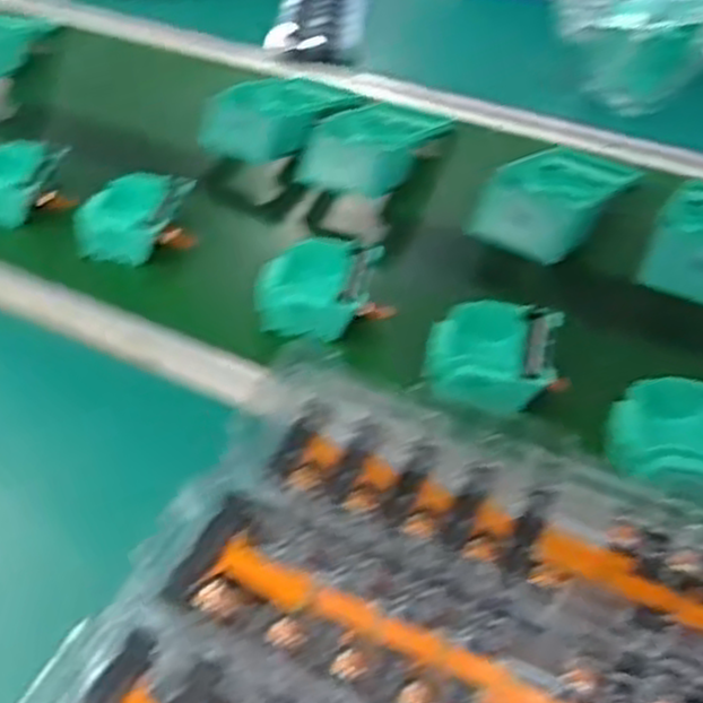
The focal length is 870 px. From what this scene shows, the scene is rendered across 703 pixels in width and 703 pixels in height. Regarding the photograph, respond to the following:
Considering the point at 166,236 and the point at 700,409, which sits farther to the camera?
the point at 166,236

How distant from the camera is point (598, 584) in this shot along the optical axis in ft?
1.400

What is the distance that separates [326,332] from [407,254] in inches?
5.93

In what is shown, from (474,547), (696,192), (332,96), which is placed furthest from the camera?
(332,96)

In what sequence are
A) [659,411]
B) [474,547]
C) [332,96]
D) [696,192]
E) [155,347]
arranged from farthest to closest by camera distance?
[332,96] → [696,192] → [155,347] → [659,411] → [474,547]

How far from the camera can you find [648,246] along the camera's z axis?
700 millimetres

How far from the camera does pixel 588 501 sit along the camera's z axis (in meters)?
0.463

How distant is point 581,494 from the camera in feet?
1.521

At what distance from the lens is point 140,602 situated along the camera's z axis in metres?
0.394

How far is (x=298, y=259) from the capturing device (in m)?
0.684

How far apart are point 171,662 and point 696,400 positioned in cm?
37.8

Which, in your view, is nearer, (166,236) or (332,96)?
(166,236)

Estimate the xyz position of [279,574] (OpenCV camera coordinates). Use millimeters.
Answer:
(-35, 108, 421)

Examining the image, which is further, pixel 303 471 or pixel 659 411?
pixel 659 411

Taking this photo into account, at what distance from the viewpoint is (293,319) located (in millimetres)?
637

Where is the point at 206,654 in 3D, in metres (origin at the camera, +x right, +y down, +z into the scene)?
(-0.064, 0.133, 0.381)

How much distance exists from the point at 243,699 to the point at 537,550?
0.167 m

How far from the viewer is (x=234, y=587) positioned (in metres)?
0.416

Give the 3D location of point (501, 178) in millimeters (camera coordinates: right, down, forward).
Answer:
(130, -152, 770)

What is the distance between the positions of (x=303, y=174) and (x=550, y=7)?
16.55 inches

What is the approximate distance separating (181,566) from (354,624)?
86 millimetres

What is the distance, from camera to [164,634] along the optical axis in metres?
0.386

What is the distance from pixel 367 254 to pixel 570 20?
0.505 metres
